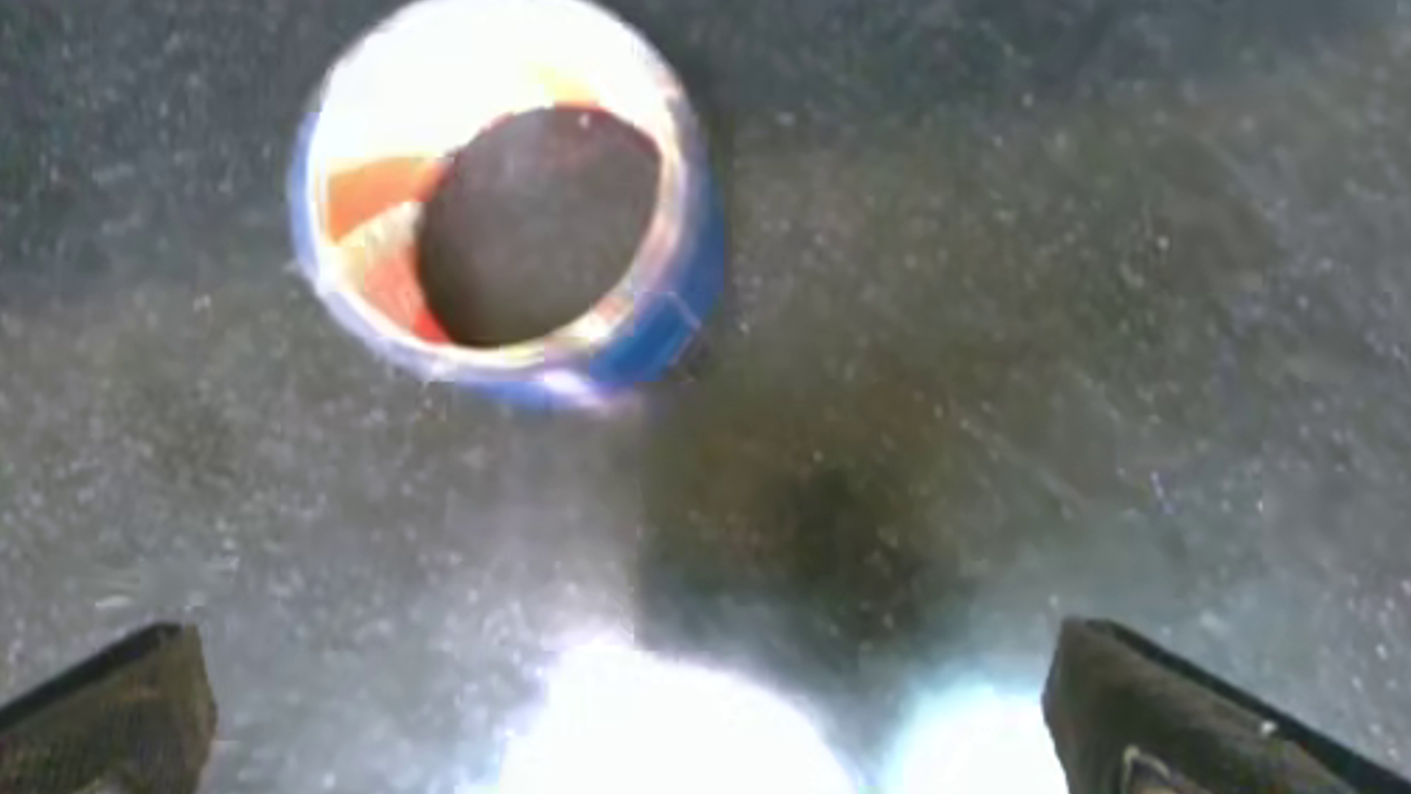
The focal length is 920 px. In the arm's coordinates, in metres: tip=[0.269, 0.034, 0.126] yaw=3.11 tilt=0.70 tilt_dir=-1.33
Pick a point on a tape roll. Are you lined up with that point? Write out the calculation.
Tape roll: at (509, 197)
Where the gripper would land if it went straight down: (746, 573)
Error right in the picture ≈ -0.063 m
Error up in the picture ≈ 0.096 m
Picture right, in the arm's axes = (cos(yaw), sin(yaw)) = (cos(3.11), sin(3.11)) = (-1.000, 0.032)
Picture up, in the arm's axes = (-sin(yaw), cos(yaw)) = (-0.032, -1.000)
Move = error right · picture right + error up · picture up = -0.063 · (-1.000, 0.032) + 0.096 · (-0.032, -1.000) = (0.060, -0.098) m
Target = tip + move = (0.269, 0.034) + (0.060, -0.098) = (0.329, -0.064) m
Length of the move = √(0.060² + (-0.098)²) = 0.115 m
Lined up (within 0.02 m)? 0.115 ≥ 0.02, so no
